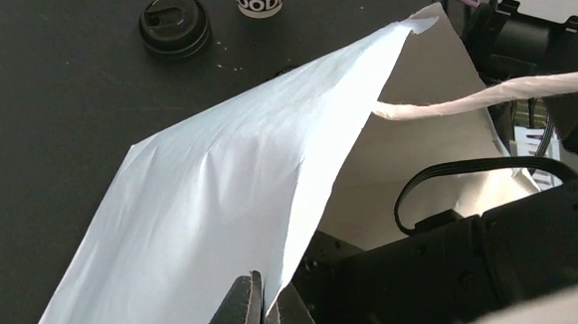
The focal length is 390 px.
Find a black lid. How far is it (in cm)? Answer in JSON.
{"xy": [174, 23], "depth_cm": 46.4}
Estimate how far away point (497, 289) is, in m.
0.107
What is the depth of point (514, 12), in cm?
30.4
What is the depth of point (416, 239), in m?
0.136
